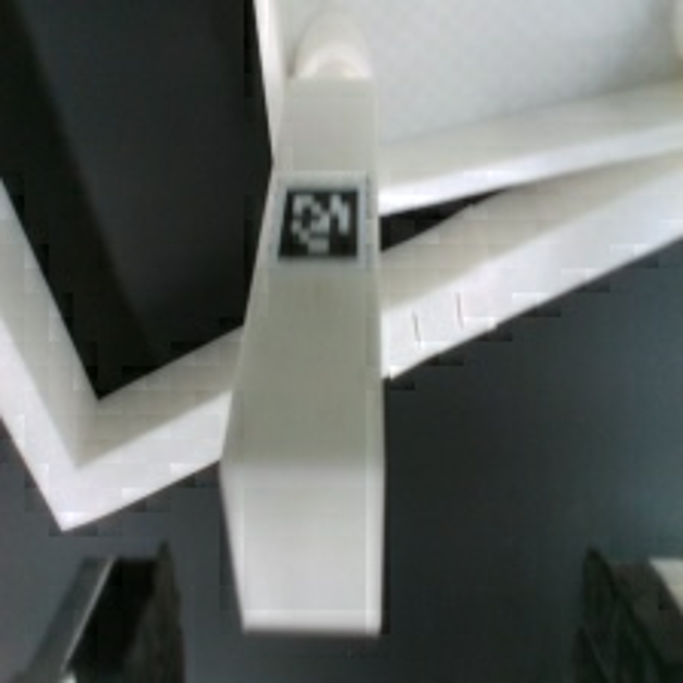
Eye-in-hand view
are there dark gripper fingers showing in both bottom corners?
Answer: yes, there's a dark finger in each bottom corner.
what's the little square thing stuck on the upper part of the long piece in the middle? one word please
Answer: marker
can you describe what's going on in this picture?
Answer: a long white blocky piece with a rounded tip runs down the middle, seen close up. behind it are an angled white frame and part of a flat white panel at the top right, all on a dark surface.
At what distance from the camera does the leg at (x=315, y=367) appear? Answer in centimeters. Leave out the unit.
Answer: 9.9
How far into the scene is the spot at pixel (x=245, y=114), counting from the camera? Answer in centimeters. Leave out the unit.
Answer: 21.2
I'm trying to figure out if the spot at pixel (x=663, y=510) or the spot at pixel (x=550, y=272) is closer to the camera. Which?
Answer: spot at pixel (x=550, y=272)
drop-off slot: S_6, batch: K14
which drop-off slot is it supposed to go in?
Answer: slot S_6
